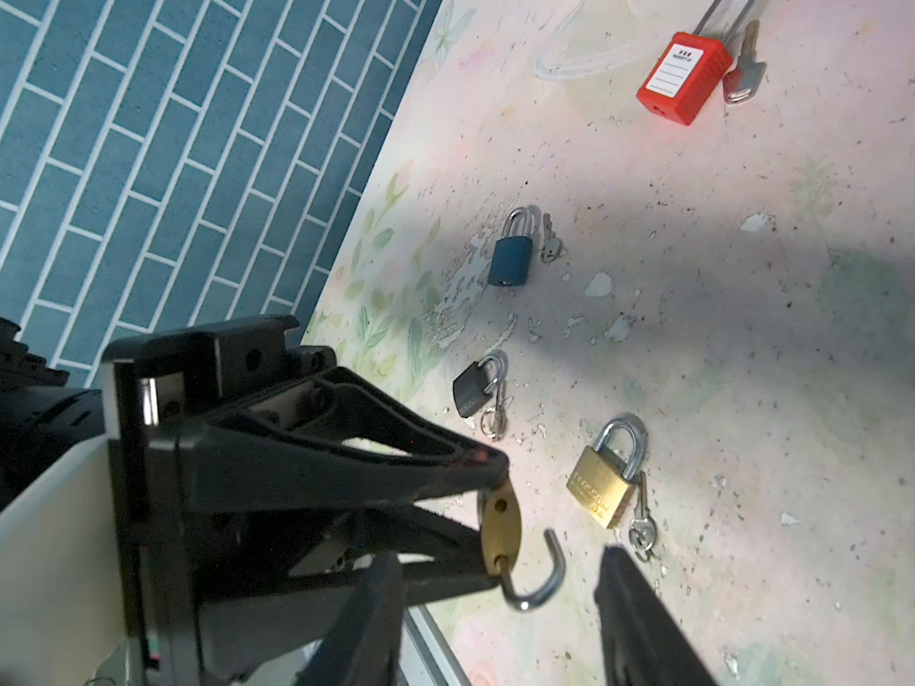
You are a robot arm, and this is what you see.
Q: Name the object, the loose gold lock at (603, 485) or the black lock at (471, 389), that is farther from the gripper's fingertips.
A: The black lock.
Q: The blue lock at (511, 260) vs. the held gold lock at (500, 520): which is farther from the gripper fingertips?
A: The blue lock.
